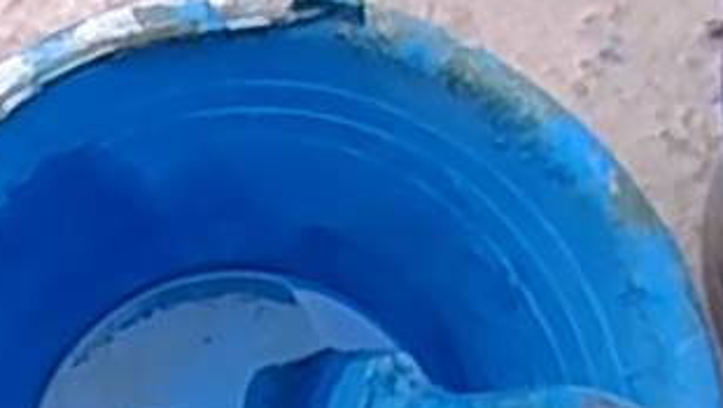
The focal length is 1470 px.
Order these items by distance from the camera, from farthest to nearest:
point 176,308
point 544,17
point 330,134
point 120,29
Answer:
point 544,17 → point 176,308 → point 330,134 → point 120,29

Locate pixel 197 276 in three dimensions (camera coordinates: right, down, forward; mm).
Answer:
(-61, 27, 543)

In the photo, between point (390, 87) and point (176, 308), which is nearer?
point (390, 87)

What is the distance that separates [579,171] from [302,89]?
0.086 m

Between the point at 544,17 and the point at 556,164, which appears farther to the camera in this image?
the point at 544,17

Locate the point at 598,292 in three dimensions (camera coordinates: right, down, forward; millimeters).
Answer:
(69, 26, 435)

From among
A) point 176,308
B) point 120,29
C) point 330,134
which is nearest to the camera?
point 120,29

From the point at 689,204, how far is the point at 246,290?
0.587 ft

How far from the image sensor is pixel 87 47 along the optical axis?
16.12 inches

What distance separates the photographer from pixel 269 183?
0.490 metres

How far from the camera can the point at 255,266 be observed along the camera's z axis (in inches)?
21.56

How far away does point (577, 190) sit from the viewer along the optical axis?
424 mm

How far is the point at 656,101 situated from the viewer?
0.595m

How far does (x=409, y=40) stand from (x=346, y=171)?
6.8 centimetres

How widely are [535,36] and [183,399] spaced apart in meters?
0.204

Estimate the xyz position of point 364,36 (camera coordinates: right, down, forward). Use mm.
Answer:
(1, -48, 422)

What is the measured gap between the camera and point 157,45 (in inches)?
16.17

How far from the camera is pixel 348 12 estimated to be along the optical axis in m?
0.417

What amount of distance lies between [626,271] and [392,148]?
0.085 metres

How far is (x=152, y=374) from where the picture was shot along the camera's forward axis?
0.541 meters

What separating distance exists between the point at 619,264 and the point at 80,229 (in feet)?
0.570

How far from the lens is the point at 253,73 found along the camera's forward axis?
1.431ft

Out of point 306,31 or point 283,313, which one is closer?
point 306,31
